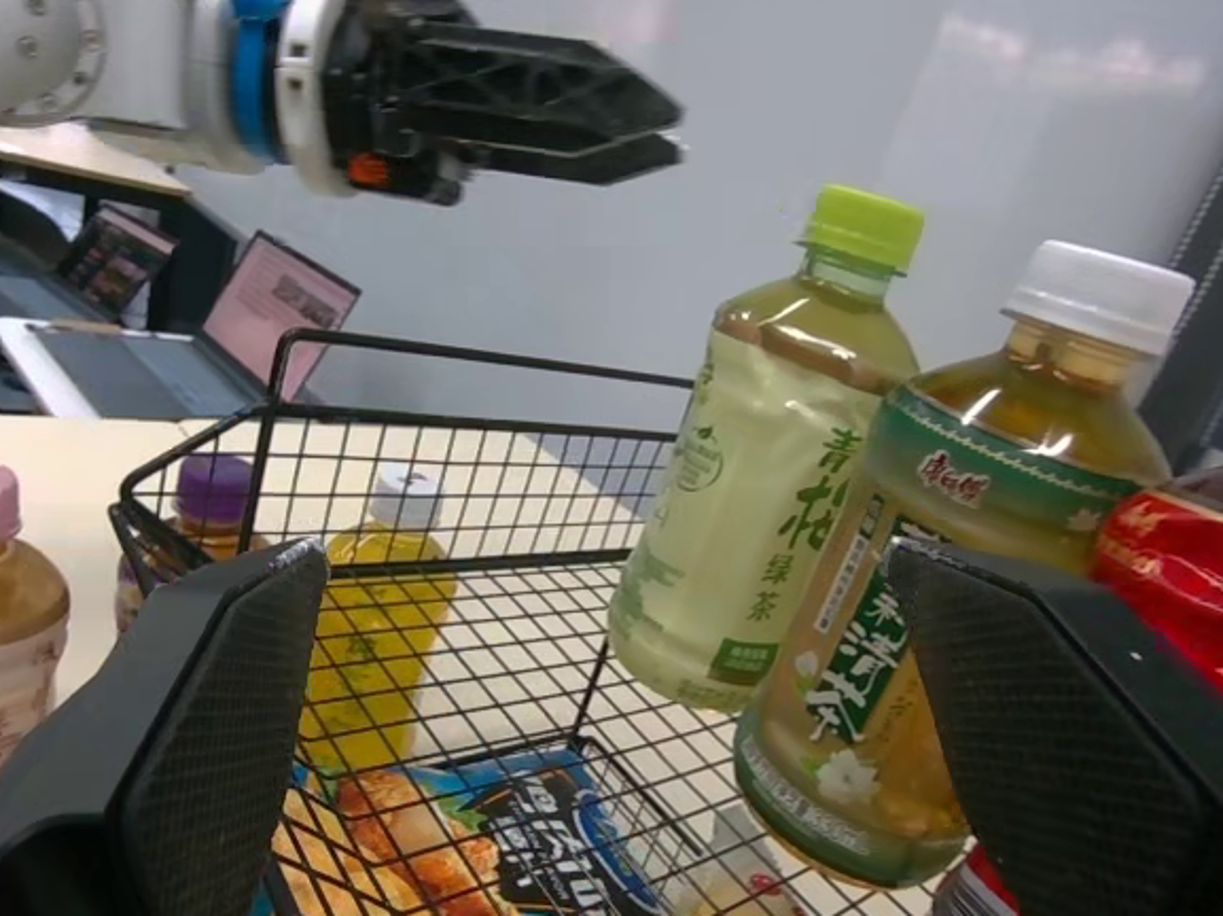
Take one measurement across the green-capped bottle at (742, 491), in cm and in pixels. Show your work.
Physical size ≈ 15.0 cm
Endpoints: (649, 683), (886, 197)
Size in the image = √((886 − 649)² + (683 − 197)²) = 541 px
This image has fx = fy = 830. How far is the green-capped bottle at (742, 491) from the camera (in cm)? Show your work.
Depth = focal length × physical size / size in the image = 830 × 15.0 / 541 = 23.0 cm
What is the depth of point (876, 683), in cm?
18.6
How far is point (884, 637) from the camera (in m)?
0.184
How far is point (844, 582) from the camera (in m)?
0.192
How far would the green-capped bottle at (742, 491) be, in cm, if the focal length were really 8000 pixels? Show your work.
Depth = focal length × physical size / size in the image = 8000 × 15.0 / 541 = 221.8 cm
